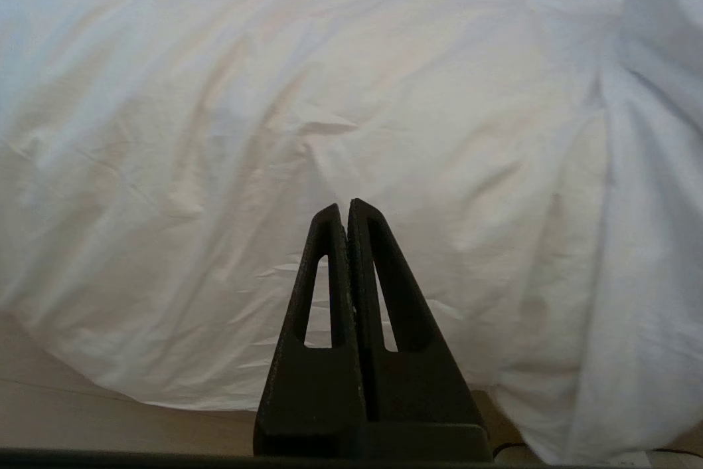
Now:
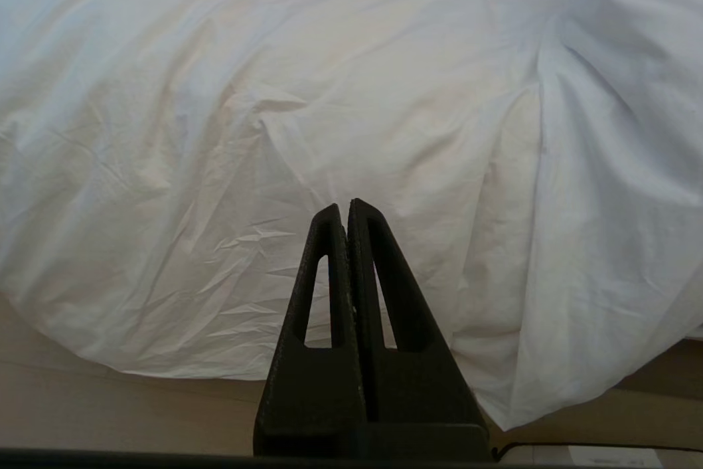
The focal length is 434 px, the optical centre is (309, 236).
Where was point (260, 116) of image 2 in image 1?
[305, 139]
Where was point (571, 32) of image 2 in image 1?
[635, 54]
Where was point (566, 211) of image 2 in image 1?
[637, 247]
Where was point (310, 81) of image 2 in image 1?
[359, 102]
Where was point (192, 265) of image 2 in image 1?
[225, 294]
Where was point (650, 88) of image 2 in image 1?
out of view
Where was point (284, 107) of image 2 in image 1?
[331, 130]
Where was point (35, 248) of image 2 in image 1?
[54, 272]
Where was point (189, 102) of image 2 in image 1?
[227, 122]
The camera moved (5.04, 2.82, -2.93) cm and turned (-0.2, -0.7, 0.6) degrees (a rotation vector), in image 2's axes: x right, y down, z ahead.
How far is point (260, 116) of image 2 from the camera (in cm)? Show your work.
In image 1: (305, 139)
Lens distortion: small
Without the rotation = (305, 139) rotated by (0.2, 0.7, -0.6) degrees = (309, 137)
Shift in x = 309 - 260 = 49 px
Pixels from centre = 309 - 309 = 0 px
Depth = (focal length * move right - pixels from centre * move ahead) / shift = (434 * 5.04 - 0 * (-2.93)) / 49 = (2187.36 - 0) / 49 = 2187.36 / 49 = 44.6 cm
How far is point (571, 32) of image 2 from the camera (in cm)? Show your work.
In image 1: (635, 54)
Lens distortion: small
Without the rotation = (635, 54) rotated by (0.2, 0.7, -0.6) degrees = (642, 47)
Shift in x = 642 - 571 = 71 px
Pixels from centre = 642 - 309 = 333 px
Depth = (focal length * move right - pixels from centre * move ahead) / shift = (434 * 5.04 - 333 * (-2.93)) / 71 = (2187.36 - (-975.69)) / 71 = 3163.05 / 71 = 44.6 cm
